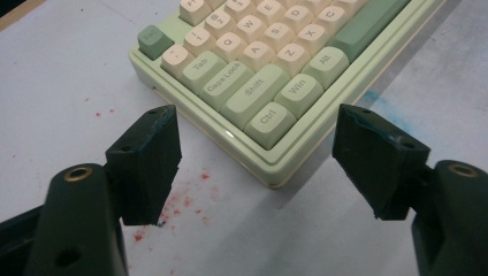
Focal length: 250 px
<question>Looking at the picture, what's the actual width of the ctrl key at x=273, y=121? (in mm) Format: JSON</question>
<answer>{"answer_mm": 23}</answer>
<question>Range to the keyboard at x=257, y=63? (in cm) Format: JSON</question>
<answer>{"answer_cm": 14.6}</answer>
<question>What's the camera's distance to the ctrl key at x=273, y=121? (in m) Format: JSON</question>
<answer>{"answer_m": 0.125}</answer>
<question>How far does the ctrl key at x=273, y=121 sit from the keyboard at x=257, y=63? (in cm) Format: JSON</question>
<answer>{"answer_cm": 4.1}</answer>
